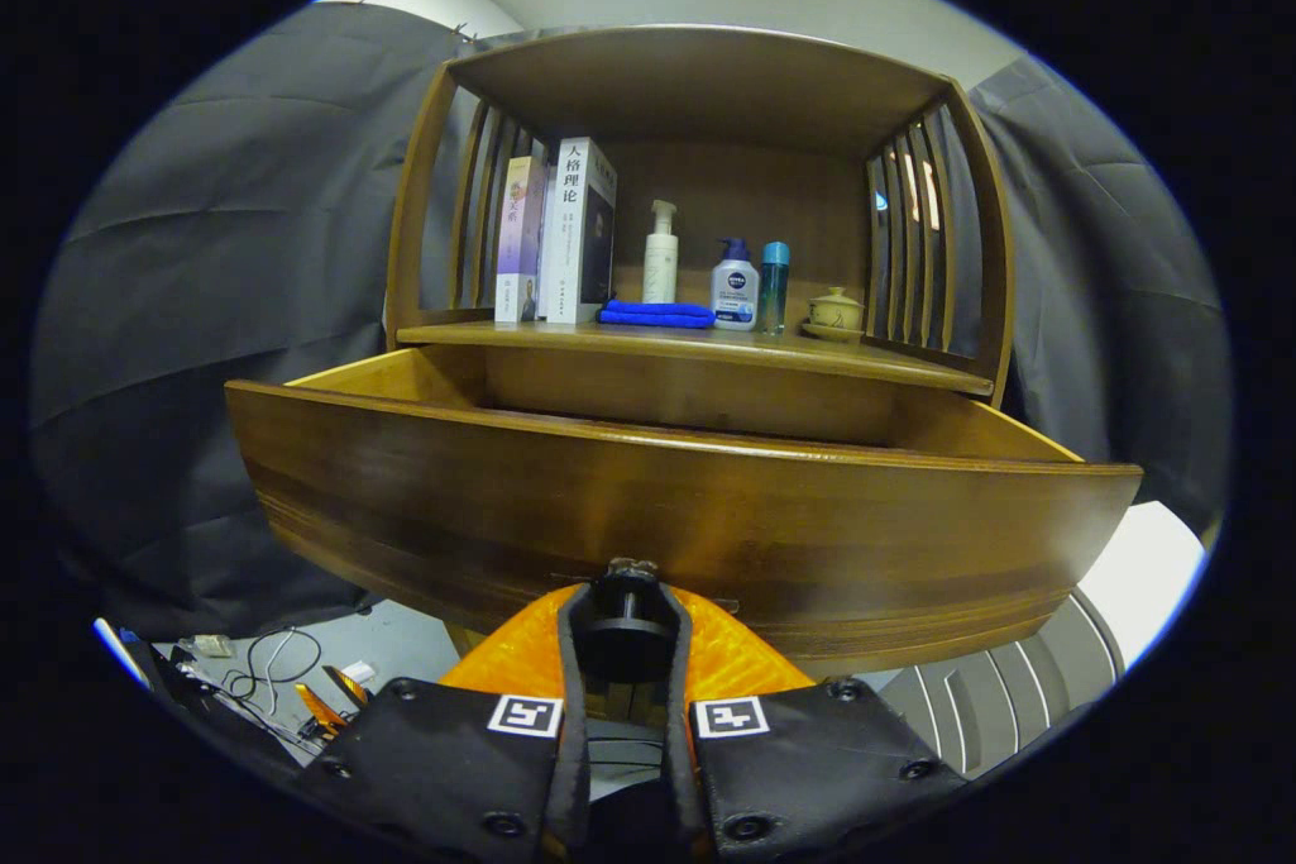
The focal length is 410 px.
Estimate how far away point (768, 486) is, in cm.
12.6
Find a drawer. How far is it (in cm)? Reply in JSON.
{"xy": [688, 523], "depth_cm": 13.6}
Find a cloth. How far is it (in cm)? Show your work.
Pixel: (656, 314)
Opposite edges: (600, 312), (717, 318)
Span in pixels = √((717 - 600)² + (318 - 312)²) = 117 px
Physical span ≈ 13.8 cm
Depth = focal length · physical span / span in pixels = 410 · 13.8 / 117 = 48.4 cm
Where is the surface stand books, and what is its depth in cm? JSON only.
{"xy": [556, 233], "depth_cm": 41.3}
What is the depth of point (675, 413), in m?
0.432
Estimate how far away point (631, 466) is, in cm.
13.1
